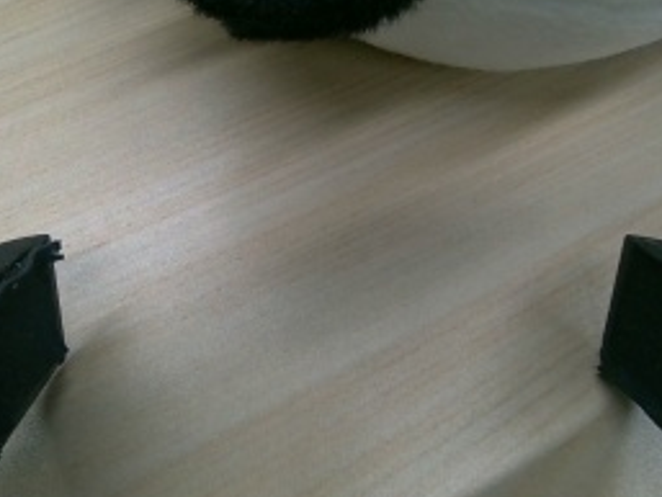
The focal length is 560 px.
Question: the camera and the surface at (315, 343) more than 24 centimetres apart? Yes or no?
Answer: No

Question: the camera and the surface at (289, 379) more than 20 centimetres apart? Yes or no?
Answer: No

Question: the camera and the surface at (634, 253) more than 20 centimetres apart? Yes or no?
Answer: No

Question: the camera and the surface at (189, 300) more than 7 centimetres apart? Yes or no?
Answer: Yes

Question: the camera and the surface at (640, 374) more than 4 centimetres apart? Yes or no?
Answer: Yes

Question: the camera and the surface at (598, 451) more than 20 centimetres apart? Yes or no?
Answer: No

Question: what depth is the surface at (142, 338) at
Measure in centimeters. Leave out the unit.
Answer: 10.0

